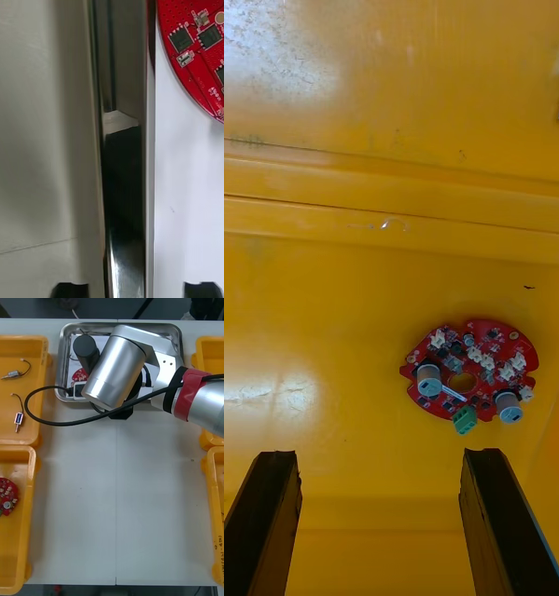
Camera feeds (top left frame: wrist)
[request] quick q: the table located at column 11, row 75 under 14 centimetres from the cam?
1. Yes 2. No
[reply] 1
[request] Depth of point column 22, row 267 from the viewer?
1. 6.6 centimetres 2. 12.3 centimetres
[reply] 2
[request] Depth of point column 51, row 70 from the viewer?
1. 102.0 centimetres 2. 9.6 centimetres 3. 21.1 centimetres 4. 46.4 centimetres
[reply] 2
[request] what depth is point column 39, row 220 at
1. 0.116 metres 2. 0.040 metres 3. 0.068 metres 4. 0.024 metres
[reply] 1
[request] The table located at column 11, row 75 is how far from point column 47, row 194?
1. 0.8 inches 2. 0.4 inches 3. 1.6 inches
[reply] 3
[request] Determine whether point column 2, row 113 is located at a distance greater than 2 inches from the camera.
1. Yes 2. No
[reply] 1
